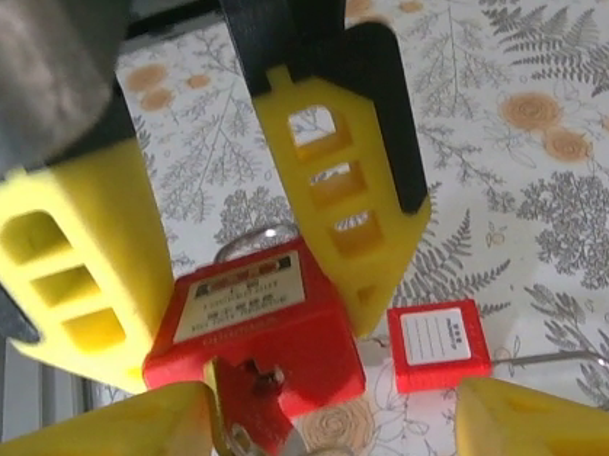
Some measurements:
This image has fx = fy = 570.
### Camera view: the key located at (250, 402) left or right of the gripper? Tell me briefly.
It's left for the key located at (250, 402).

